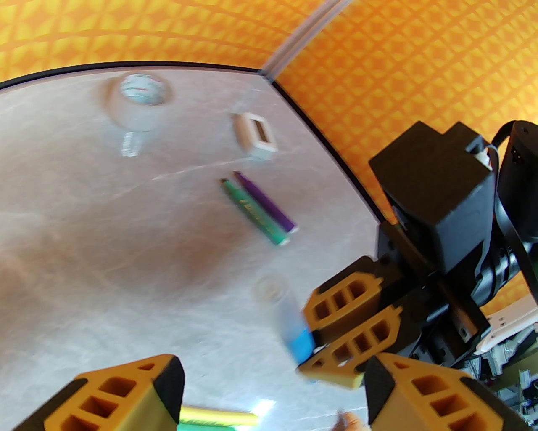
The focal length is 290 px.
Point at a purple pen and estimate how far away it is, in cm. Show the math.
Pixel: (249, 186)
Edge pixels: (234, 171), (294, 231)
Size in pixels = sqrt((294 - 234)^2 + (231 - 171)^2) = 85 px
Physical size ≈ 12.3 cm
Distance = focal length * physical size / size in pixels = 290 * 12.3 / 85 = 42.0 cm
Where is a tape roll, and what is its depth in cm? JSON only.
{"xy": [141, 111], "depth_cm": 30.3}
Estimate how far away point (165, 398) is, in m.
0.07
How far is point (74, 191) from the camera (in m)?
0.24
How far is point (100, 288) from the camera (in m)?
0.22
